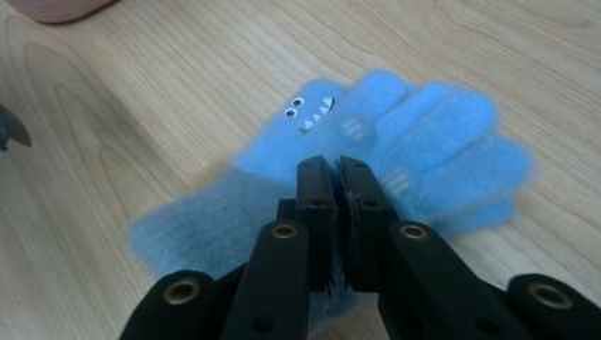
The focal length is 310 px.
Measured from the camera, the blue glove at pixel 397,150 is 10.1 cm away.
Measured from the camera, the spot at pixel 23,30 is 17.5 cm away.
Measured from the camera, the spot at pixel 423,238 is 6.8 cm away.
Measured from the camera, the spot at pixel 600,91 is 14.3 cm away.
Measured from the camera, the spot at pixel 173,44 is 16.6 cm away.
